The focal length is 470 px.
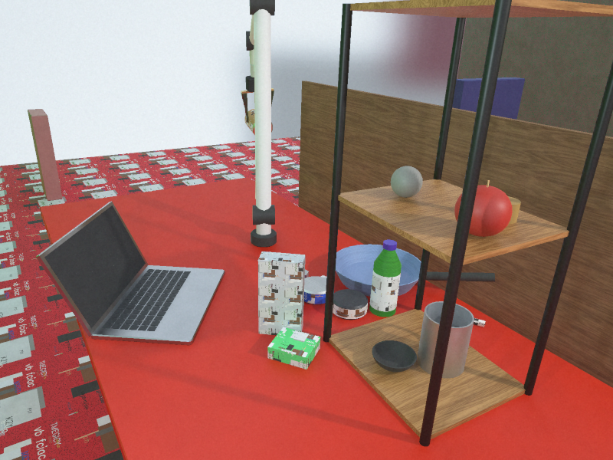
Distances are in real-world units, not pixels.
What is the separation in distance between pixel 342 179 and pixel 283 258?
1.045m

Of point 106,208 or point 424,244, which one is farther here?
point 106,208

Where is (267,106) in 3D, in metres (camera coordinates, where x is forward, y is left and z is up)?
(1.286, 0.107, 0.339)

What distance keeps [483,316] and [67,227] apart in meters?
1.250

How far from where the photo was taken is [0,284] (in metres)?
2.429

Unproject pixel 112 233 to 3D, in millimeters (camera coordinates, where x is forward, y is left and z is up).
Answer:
(1130, 471, -8)

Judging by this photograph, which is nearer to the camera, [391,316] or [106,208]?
[391,316]

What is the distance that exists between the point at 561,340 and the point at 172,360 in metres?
0.997

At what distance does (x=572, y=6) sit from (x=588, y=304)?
0.853m

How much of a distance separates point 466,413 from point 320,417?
9.73 inches

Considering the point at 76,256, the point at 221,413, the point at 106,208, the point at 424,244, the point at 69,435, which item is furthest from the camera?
the point at 69,435

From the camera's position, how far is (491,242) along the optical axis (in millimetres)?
675

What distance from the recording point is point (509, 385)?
859 millimetres

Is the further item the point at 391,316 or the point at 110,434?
the point at 110,434

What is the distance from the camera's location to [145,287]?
1129 mm

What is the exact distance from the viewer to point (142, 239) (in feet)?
4.635

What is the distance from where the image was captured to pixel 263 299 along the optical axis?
95.9 centimetres

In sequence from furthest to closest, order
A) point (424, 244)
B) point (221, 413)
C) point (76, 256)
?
point (76, 256) > point (221, 413) > point (424, 244)

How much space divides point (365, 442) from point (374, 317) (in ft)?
1.191

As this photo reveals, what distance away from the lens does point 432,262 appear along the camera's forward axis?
5.198ft

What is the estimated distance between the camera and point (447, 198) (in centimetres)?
85.5

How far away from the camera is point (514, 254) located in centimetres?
131.2

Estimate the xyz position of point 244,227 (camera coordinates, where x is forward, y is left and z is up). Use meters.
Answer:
(1.528, 0.202, 0.009)
